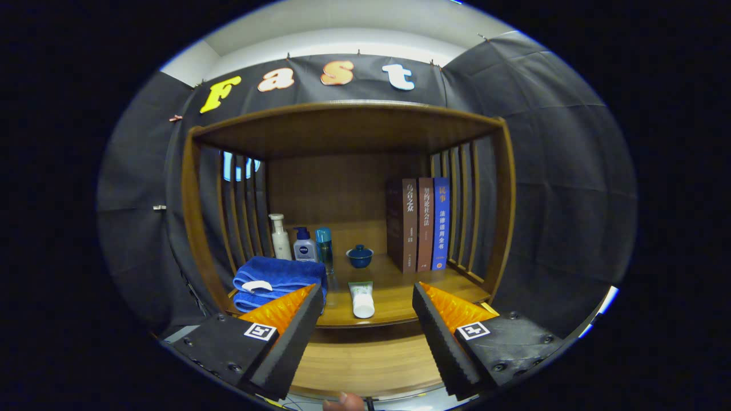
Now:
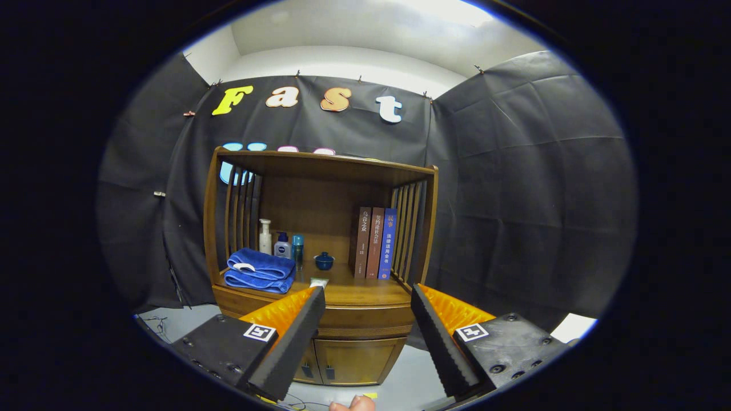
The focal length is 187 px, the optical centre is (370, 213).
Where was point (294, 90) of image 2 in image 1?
[288, 71]
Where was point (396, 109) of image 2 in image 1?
[406, 77]
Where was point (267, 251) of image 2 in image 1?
[285, 255]
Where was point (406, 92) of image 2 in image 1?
[412, 61]
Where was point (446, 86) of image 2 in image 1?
[453, 55]
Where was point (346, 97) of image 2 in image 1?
[348, 69]
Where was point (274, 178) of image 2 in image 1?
[280, 161]
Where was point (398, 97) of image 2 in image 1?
[405, 65]
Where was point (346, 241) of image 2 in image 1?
[382, 227]
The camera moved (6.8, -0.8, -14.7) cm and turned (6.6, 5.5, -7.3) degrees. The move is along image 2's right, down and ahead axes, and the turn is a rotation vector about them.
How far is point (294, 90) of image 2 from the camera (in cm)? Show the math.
In image 1: (288, 71)
Lens distortion: too large to triangulate
Estimated depth ≈ 98.0 cm
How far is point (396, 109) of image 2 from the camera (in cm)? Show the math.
In image 1: (406, 77)
Lens distortion: too large to triangulate
Estimated depth ≈ 112.3 cm
